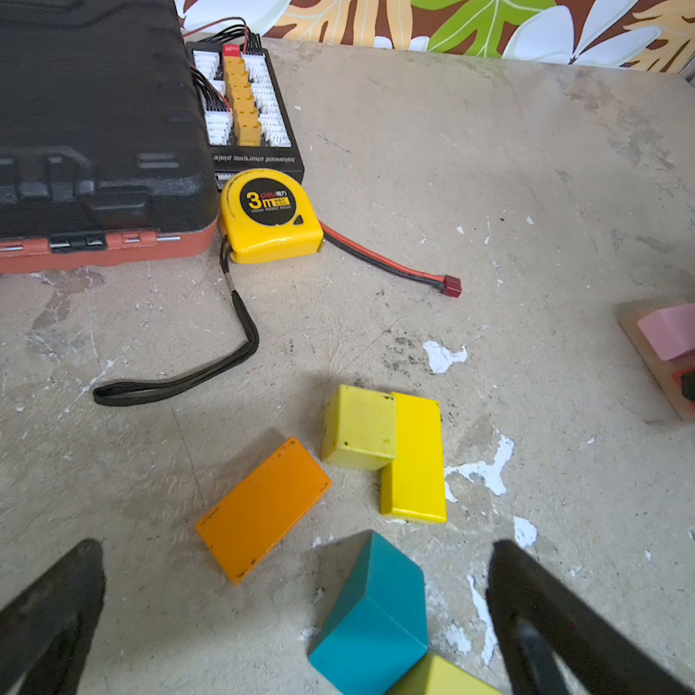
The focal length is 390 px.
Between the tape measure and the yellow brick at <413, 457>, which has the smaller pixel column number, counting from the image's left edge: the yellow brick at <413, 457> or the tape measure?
the tape measure
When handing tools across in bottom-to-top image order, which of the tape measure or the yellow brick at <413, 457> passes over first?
the yellow brick
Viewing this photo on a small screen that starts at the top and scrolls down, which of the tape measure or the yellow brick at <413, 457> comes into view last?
the yellow brick
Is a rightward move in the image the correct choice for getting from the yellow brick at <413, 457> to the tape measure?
no
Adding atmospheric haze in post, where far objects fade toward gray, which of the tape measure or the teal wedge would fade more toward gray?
the tape measure
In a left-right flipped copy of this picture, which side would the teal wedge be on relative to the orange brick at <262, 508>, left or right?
left
